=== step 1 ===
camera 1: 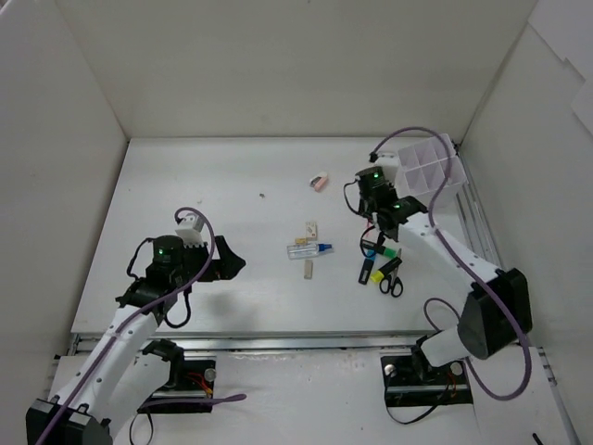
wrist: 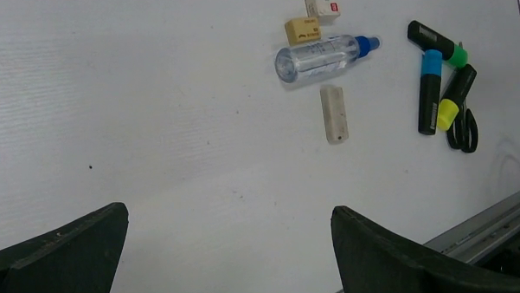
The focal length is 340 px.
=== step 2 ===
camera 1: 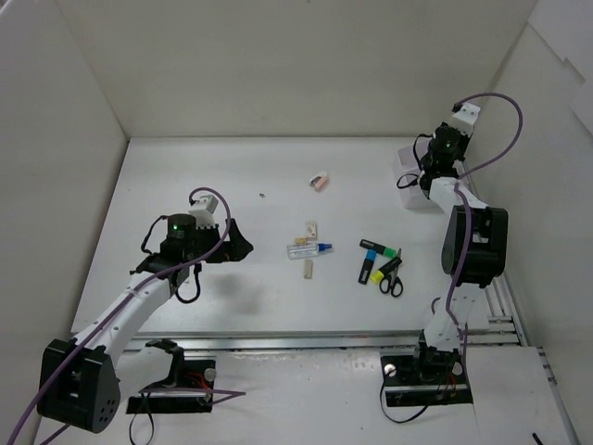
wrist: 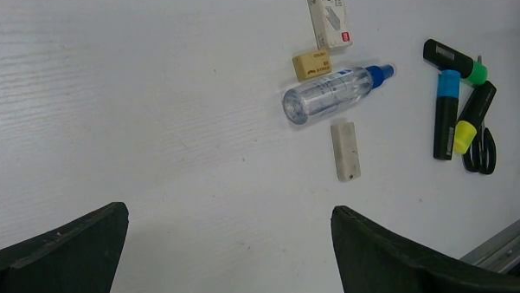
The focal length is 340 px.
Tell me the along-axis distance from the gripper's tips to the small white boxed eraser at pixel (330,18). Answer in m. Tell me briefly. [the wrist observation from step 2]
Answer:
Roughly 0.222 metres.
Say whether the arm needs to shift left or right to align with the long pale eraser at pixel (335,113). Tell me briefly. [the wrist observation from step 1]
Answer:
My answer: right.
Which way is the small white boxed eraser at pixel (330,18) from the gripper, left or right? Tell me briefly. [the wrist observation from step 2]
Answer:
Looks like right.
